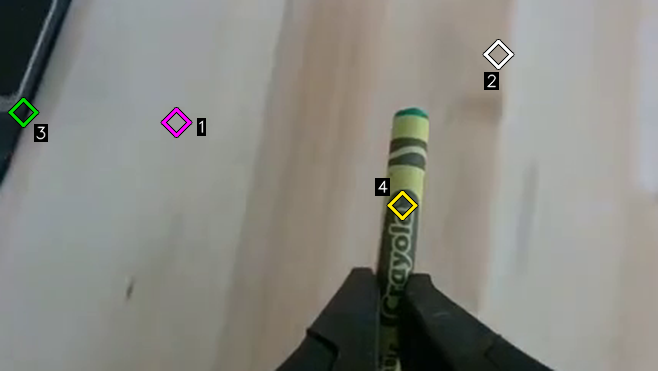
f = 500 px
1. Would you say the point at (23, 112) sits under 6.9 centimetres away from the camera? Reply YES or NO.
NO
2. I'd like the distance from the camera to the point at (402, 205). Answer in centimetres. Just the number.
10.1
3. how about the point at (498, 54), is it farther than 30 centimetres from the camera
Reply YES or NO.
NO
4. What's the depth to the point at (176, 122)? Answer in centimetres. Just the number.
14.7
